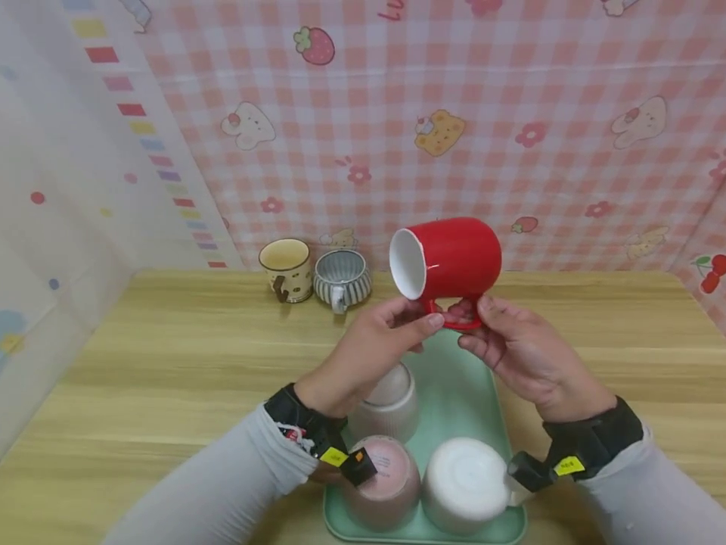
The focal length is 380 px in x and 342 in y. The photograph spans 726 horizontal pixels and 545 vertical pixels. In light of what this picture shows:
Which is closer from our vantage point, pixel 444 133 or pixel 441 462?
pixel 441 462

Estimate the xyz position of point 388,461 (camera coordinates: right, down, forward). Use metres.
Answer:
(0.025, 0.207, 0.373)

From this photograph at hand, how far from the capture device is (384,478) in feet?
1.191

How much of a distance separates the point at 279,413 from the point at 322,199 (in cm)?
37.5

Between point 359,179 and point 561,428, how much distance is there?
0.417 metres

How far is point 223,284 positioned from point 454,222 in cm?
47.9

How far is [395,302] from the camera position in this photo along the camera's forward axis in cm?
39.2

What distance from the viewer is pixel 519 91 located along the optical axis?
0.452m

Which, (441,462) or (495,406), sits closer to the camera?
(441,462)

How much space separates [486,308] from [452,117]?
0.924 feet

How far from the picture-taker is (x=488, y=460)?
0.360 meters

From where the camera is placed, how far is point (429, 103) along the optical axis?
18.79 inches

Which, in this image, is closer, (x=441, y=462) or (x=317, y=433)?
(x=317, y=433)

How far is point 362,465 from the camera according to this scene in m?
0.331

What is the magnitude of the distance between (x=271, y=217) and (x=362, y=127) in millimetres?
233

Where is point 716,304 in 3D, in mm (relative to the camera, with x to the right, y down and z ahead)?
(534, 54, 571)

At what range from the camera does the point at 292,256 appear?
61.0cm

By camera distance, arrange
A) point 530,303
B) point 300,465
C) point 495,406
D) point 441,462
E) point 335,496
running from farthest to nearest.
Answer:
point 530,303 > point 495,406 > point 335,496 > point 441,462 > point 300,465

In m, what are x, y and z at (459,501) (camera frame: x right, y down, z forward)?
(0.087, 0.229, 0.342)

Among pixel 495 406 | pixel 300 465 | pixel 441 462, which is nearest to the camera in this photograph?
pixel 300 465

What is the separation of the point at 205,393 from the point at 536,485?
16.80 inches

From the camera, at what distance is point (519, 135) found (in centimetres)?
49.3

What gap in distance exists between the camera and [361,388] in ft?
1.128
